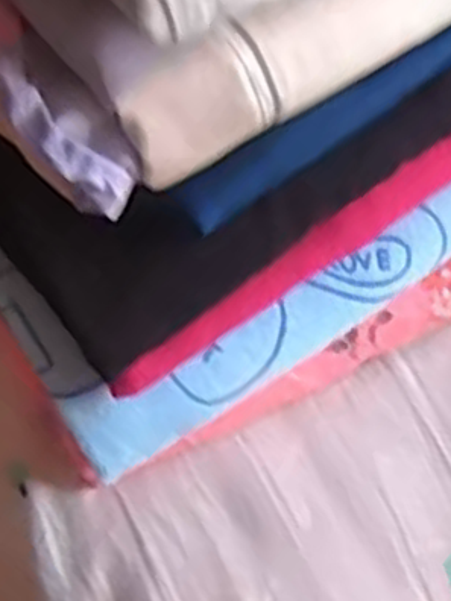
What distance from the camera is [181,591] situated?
48.4cm

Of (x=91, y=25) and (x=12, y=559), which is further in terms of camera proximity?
(x=12, y=559)

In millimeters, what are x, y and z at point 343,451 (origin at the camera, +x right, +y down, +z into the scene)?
(62, 78, 514)

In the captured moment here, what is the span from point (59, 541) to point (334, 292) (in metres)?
0.182

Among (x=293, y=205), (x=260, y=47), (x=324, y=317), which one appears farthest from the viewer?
(x=324, y=317)

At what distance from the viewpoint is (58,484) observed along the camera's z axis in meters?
0.510

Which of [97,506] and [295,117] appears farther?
[97,506]

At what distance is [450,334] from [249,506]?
14.3cm

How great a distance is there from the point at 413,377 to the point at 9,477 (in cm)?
21.6

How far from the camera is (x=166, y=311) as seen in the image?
0.425 meters

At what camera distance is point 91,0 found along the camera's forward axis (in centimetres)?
37.6

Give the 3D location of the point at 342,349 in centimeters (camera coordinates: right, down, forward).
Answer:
(6.2, 2.6, 51.9)

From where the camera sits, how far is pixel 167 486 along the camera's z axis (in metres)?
0.509

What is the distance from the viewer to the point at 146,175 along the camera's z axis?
1.204 feet

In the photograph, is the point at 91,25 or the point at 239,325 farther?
the point at 239,325

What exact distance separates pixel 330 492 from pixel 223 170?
195 mm

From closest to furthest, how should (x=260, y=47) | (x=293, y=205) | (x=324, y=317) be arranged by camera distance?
1. (x=260, y=47)
2. (x=293, y=205)
3. (x=324, y=317)

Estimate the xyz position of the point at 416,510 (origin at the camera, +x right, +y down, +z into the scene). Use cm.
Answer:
(9.7, 10.6, 50.1)

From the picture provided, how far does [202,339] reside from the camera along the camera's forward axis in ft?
1.447

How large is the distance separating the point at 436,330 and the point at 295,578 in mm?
152

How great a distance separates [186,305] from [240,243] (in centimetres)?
3.6

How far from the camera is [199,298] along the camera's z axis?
42.8cm

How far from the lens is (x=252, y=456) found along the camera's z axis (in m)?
0.513
